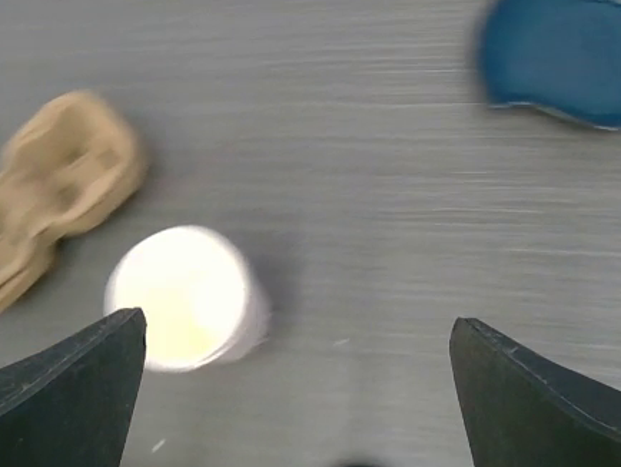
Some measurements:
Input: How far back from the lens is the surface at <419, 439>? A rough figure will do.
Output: I'd estimate 416 mm.
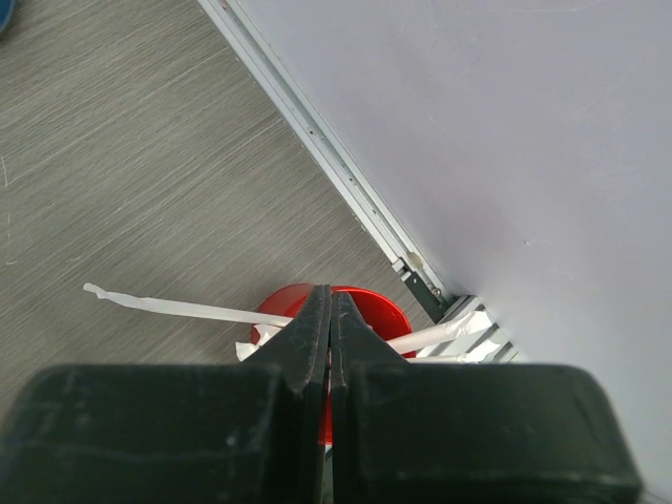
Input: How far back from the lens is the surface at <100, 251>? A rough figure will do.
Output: I'd estimate 375 mm.
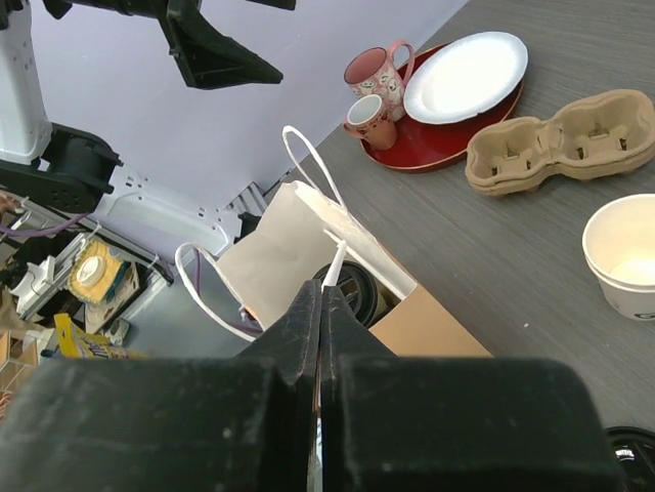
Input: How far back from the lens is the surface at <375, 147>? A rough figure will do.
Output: I'd estimate 751 mm.
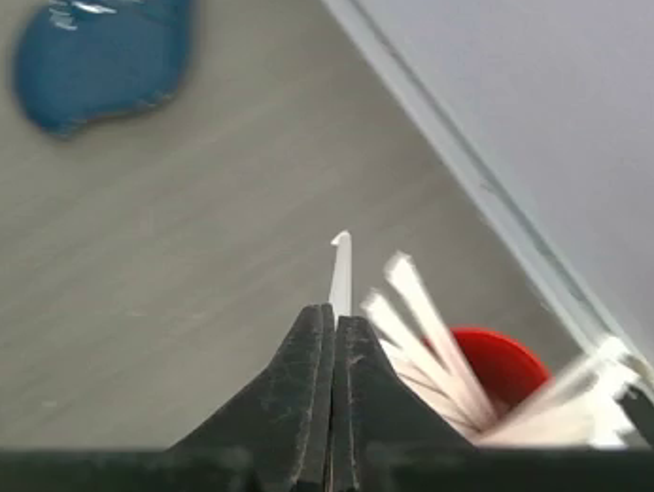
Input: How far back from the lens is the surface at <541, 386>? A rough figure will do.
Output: I'd estimate 418 mm.
